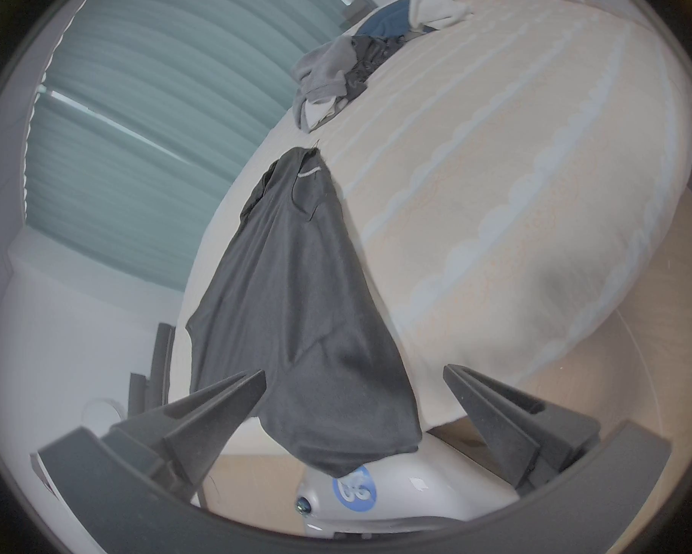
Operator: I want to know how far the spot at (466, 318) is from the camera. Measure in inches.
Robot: 3.8 inches
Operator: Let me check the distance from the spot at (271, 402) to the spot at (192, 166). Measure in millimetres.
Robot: 1953 millimetres
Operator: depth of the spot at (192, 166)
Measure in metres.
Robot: 1.263 metres
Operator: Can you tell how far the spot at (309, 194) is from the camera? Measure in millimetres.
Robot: 248 millimetres
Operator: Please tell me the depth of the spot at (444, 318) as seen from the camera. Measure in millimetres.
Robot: 103 millimetres
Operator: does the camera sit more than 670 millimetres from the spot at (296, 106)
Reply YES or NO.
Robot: NO
